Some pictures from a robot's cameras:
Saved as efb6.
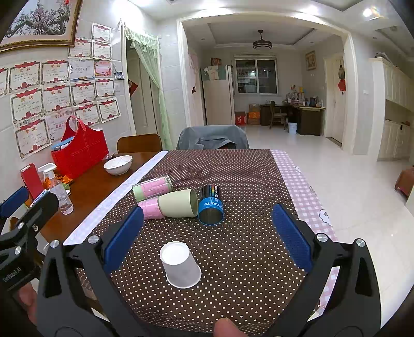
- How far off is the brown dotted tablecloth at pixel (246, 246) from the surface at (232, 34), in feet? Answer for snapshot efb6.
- 14.6ft
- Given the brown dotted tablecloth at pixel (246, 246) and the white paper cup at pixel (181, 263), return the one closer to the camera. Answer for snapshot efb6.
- The white paper cup
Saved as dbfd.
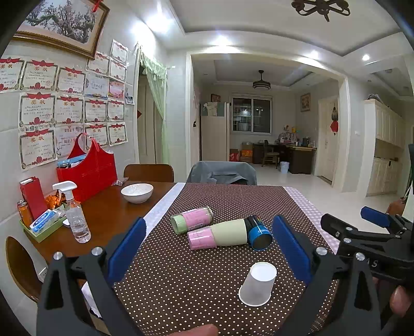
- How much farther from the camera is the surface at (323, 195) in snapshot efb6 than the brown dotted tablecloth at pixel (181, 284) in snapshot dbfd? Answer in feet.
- 3.7ft
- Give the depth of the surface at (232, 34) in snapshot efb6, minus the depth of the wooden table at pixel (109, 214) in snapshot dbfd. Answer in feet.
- 8.4ft
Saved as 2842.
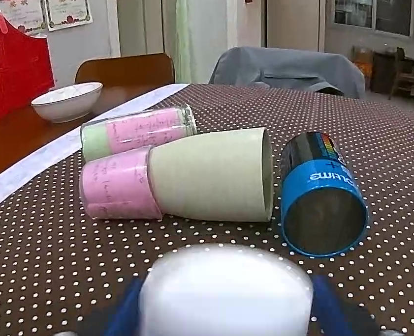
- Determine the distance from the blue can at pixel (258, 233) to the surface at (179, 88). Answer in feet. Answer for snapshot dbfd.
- 8.3ft
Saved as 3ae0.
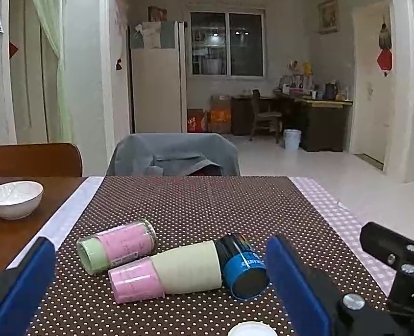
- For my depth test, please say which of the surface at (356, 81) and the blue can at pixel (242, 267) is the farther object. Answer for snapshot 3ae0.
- The surface at (356, 81)
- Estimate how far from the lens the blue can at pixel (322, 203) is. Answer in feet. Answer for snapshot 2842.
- 0.6ft
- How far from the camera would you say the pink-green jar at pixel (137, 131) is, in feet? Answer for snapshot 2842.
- 1.1ft
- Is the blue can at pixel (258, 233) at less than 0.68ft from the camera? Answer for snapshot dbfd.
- No
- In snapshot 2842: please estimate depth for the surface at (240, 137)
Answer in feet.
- 0.8ft
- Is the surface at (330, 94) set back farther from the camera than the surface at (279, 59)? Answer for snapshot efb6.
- No
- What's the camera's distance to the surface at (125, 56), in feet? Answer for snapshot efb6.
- 4.4ft
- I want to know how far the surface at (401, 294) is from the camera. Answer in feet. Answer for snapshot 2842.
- 0.6ft
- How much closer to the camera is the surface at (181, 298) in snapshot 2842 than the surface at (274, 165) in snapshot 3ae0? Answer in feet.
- 11.0ft
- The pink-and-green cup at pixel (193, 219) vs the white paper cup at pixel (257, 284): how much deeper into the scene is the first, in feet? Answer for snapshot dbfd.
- 0.9ft
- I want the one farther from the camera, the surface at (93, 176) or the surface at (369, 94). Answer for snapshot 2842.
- The surface at (369, 94)
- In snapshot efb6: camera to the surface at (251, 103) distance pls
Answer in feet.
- 15.7ft
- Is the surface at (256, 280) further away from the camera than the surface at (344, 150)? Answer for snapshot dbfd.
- No
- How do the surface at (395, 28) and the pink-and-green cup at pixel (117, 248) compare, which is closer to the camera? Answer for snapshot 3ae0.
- The pink-and-green cup at pixel (117, 248)
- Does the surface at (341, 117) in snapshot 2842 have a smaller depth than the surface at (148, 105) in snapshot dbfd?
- Yes
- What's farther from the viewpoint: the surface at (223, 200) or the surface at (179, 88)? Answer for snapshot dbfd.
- The surface at (179, 88)
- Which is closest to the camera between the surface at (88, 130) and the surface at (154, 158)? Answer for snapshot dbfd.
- The surface at (88, 130)
